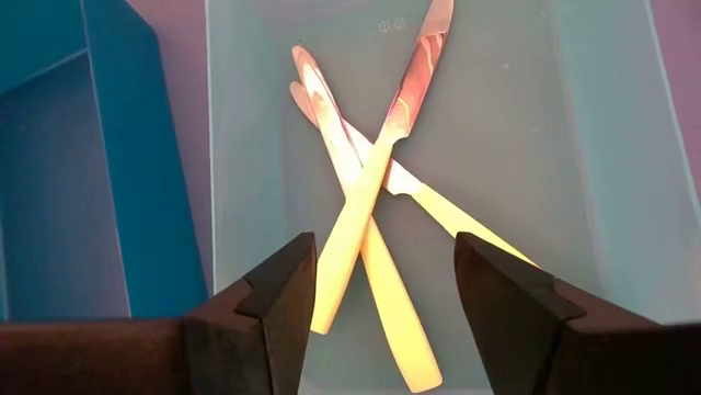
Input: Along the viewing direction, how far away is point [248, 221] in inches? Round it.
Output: Roughly 9 inches.
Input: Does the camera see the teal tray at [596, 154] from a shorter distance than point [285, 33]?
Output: Yes.
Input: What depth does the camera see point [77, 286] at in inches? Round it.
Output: Roughly 10 inches.
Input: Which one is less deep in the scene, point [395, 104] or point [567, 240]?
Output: Point [567, 240].
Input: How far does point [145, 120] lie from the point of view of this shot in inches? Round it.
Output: Roughly 9 inches.
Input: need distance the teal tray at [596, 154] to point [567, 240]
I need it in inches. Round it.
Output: Roughly 2 inches.
